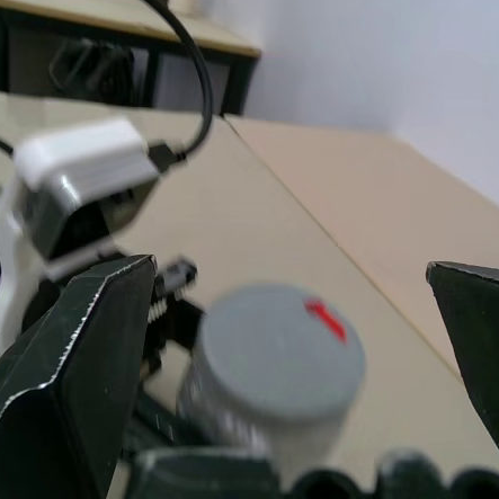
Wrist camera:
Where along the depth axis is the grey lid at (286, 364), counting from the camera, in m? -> 0.131 m
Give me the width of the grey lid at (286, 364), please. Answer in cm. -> 5.0 cm
